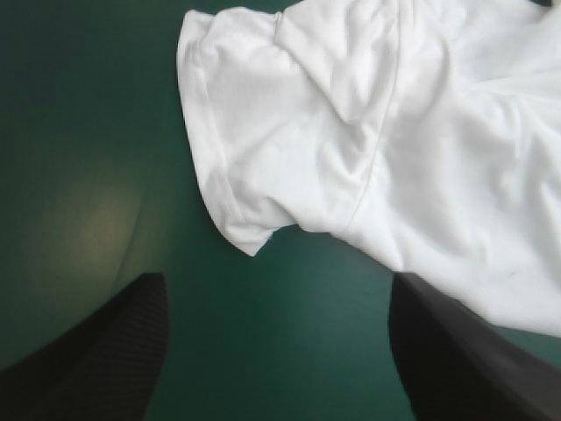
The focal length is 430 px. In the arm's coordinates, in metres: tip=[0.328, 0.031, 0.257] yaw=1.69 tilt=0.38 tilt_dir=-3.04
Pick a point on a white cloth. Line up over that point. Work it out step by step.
White cloth: at (392, 126)
Going straight down, the gripper lands at: (277, 240)
Error right in the image ~ 0.081 m
Error up in the image ~ 0.077 m
Image right, in the arm's axes = (cos(yaw), sin(yaw)) = (cos(1.69), sin(1.69)) = (-0.119, 0.993)
Image up, in the arm's axes = (-sin(yaw), cos(yaw)) = (-0.993, -0.119)
Move = error right * image right + error up * image up = 0.081 * (-0.119, 0.993) + 0.077 * (-0.993, -0.119) = (-0.086, 0.071) m
Goal = tip + move = (0.328, 0.031) + (-0.086, 0.071) = (0.242, 0.102) m
Length of the move = sqrt((-0.086)**2 + 0.071**2) = 0.112 m
Already lined up (within 0.02 m)? 0.112 >= 0.02, so no
